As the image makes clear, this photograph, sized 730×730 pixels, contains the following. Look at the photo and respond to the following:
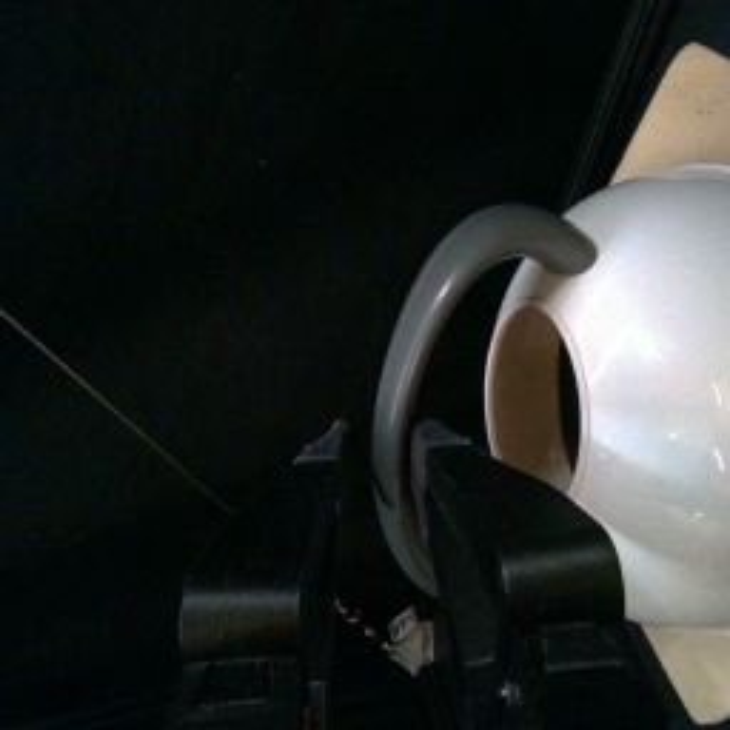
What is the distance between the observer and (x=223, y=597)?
70 mm

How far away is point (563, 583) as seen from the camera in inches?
2.82

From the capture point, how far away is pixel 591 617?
0.072m

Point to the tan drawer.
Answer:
(688, 129)

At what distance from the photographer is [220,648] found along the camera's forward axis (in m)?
0.069

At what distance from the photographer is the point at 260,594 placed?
7.0 centimetres

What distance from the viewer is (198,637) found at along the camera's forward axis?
0.069 m
